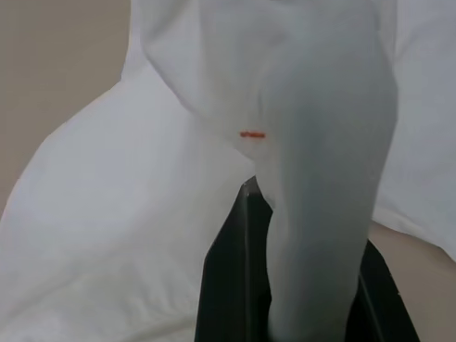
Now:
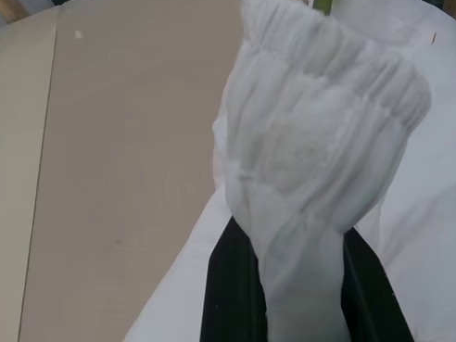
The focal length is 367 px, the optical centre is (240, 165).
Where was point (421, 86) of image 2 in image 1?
moved
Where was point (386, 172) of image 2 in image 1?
moved
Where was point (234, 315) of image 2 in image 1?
on the gripper
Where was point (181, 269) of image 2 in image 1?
out of view
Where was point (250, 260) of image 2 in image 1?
on the gripper
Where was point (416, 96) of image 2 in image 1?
moved
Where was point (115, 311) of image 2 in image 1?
[70, 43]
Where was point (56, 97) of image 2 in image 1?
out of view
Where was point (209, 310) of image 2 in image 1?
on the gripper
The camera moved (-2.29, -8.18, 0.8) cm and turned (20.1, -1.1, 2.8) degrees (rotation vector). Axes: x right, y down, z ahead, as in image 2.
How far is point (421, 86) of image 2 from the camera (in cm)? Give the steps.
In image 1: it moved, so can't triangulate
Estimated depth ≈ 6.5 cm
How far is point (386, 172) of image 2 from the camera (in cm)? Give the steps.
In image 1: it moved, so can't triangulate
Estimated depth ≈ 6.7 cm
